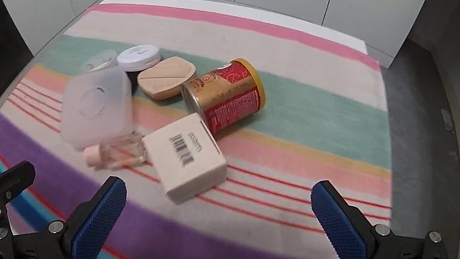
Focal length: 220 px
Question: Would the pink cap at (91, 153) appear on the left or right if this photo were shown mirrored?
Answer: right

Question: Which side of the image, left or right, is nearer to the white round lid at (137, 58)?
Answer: left

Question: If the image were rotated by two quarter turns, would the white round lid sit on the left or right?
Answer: right

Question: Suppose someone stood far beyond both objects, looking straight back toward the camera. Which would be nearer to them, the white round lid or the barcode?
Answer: the white round lid

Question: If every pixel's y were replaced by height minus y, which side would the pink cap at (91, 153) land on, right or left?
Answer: left

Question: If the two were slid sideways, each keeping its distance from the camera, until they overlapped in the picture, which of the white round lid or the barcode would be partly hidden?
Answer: the white round lid

